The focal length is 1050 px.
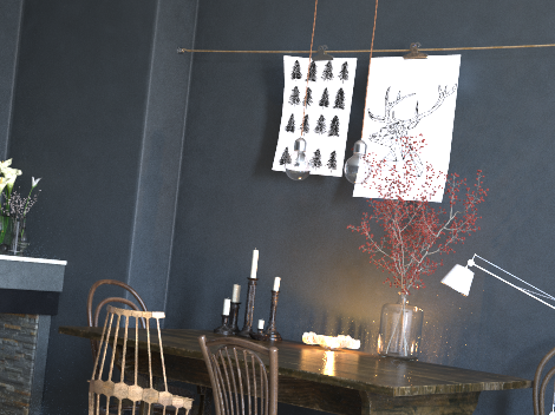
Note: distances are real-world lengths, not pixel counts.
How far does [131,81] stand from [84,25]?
0.53 metres

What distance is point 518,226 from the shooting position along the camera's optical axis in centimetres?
445

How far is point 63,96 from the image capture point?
5835 millimetres

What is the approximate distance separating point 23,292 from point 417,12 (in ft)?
8.10

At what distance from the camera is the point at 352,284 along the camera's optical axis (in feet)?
16.1

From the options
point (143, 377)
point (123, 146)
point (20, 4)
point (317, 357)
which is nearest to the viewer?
point (317, 357)

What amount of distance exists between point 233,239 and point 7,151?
1592 millimetres

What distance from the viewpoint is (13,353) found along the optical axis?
224 inches

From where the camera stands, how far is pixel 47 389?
5662 mm

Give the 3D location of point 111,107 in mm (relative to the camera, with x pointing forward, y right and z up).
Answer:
(5590, -884, 530)

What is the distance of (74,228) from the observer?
5.67 metres

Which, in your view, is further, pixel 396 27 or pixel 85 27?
pixel 85 27

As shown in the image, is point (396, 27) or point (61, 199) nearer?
point (396, 27)

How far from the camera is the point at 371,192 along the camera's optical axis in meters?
4.77

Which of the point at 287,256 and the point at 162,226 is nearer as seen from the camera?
the point at 287,256

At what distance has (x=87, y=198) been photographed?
5.63 meters

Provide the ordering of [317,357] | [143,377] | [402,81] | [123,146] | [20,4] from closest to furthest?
[317,357] → [143,377] → [402,81] → [123,146] → [20,4]

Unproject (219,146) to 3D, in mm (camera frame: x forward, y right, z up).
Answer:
(5505, -307, 317)

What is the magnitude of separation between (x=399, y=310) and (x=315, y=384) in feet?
2.43

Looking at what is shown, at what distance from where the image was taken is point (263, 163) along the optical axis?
5.31 m

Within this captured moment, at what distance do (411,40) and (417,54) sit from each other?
175 mm

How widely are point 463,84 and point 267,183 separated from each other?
113 centimetres

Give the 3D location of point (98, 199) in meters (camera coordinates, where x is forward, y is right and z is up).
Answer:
(5.57, -0.96, 0.04)
